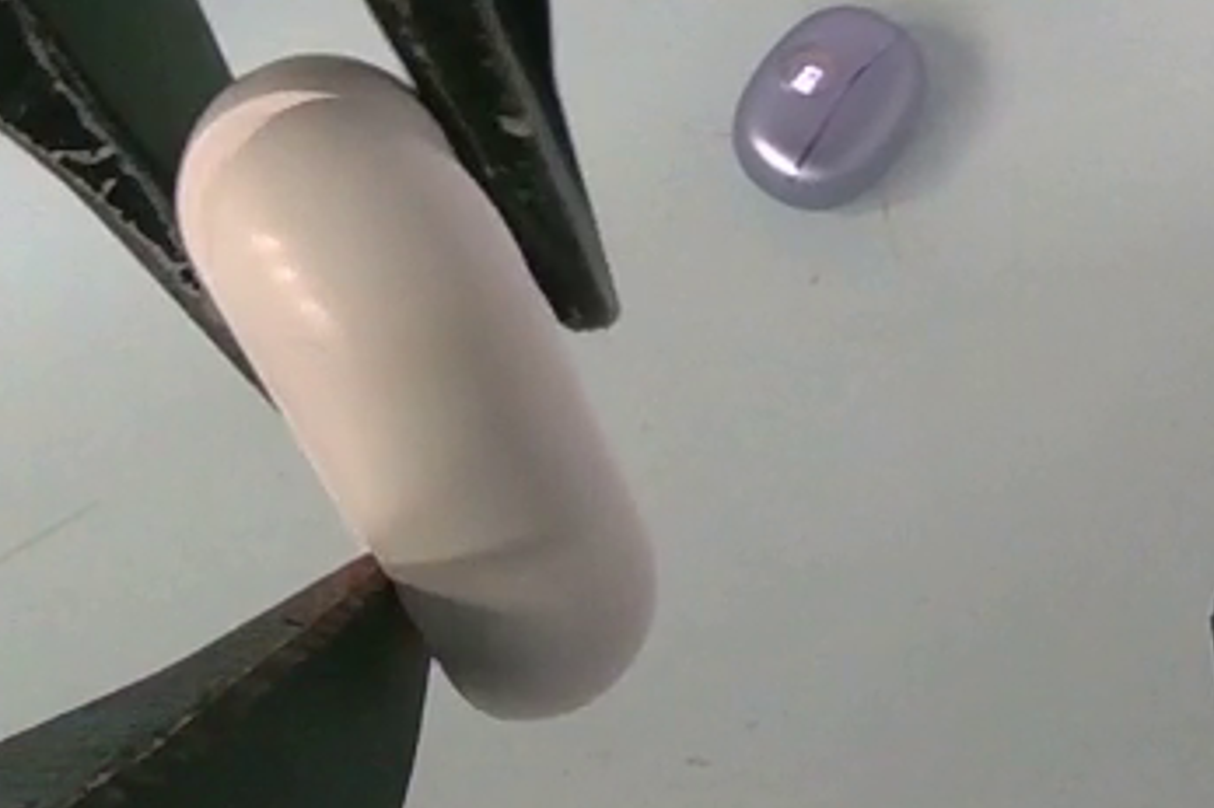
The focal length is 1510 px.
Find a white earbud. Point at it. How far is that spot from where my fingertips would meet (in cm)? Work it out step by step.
Where the fingertips would meet: at (822, 582), depth: about 14.9 cm
White earbud: at (365, 281), depth: about 12.3 cm
Forward = object depth - fingertip depth = 12.3 - 14.9 = -2.6 cm
Right of the fingertips: about -3.7 cm
Down from the fingertips: about -2.8 cm
Total distance = sqrt(forward^2 + right^2 + down^2) = sqrt((-2.6)^2 + (-3.7)^2 + (-2.8)^2) = 5.3 cm
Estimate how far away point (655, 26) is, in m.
0.466
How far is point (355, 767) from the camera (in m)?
0.127
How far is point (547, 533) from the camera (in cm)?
13.3
